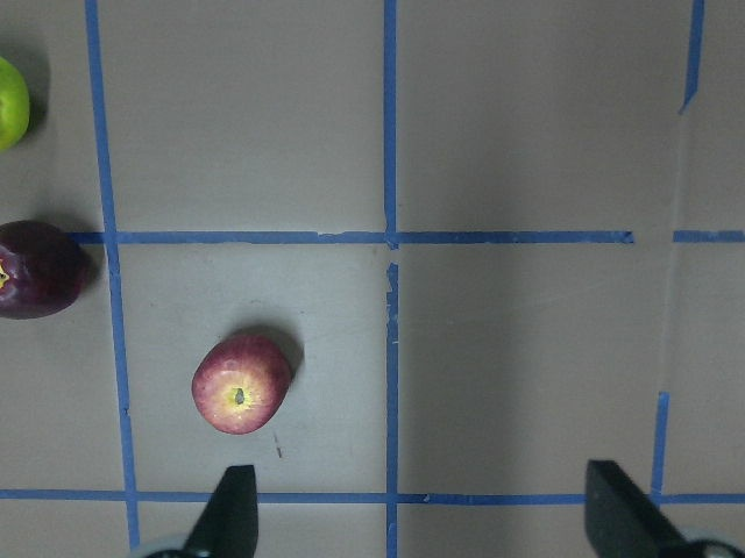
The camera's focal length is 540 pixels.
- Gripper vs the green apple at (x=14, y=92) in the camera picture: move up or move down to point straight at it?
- Up
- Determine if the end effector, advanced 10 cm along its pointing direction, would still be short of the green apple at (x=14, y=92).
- Yes
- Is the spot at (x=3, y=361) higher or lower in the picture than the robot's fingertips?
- Higher
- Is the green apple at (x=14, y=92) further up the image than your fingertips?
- Yes
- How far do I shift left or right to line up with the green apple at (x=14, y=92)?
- 28.7 cm left
